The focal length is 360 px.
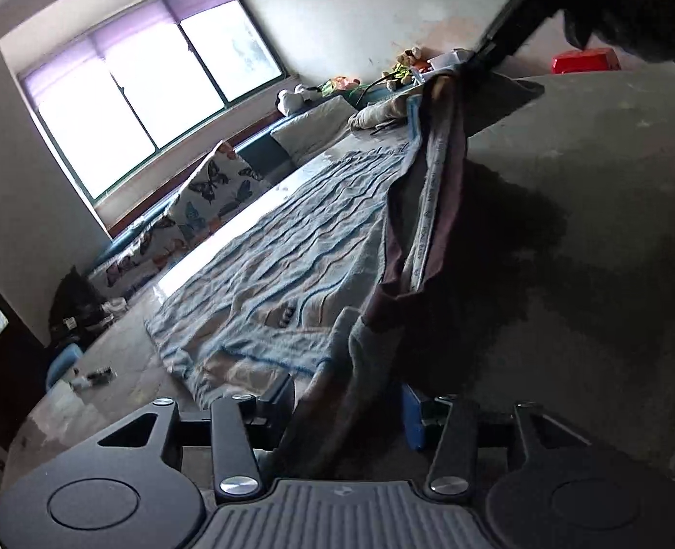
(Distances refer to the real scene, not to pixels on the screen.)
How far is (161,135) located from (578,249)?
3.051 metres

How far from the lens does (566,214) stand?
8.04 inches

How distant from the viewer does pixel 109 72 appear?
7.037 feet

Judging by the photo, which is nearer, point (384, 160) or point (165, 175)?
point (384, 160)

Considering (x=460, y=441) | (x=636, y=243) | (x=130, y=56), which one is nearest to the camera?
(x=460, y=441)

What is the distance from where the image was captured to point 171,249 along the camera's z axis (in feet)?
5.841

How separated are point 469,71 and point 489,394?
193 mm

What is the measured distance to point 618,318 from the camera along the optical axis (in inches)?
5.06

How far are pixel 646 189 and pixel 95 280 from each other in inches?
82.68

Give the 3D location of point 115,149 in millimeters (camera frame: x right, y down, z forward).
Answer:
(-1756, -1007, 2339)

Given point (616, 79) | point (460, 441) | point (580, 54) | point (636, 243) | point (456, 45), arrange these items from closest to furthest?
1. point (460, 441)
2. point (636, 243)
3. point (616, 79)
4. point (580, 54)
5. point (456, 45)

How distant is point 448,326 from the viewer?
0.604ft

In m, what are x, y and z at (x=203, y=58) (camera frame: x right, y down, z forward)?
(-1.163, -1.884, 2.572)

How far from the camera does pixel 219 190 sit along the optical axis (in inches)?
75.63

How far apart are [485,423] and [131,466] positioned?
88 millimetres

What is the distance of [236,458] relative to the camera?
0.225 ft

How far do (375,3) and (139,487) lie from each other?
8.600ft

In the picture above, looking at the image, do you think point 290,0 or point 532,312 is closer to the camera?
point 532,312

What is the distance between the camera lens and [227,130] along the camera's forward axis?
268.7cm

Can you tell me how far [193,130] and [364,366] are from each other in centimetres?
306.1

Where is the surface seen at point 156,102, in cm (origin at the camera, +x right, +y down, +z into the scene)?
(-148.5, -142.3, 245.0)

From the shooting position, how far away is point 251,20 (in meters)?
2.702

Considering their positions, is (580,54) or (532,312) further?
(580,54)
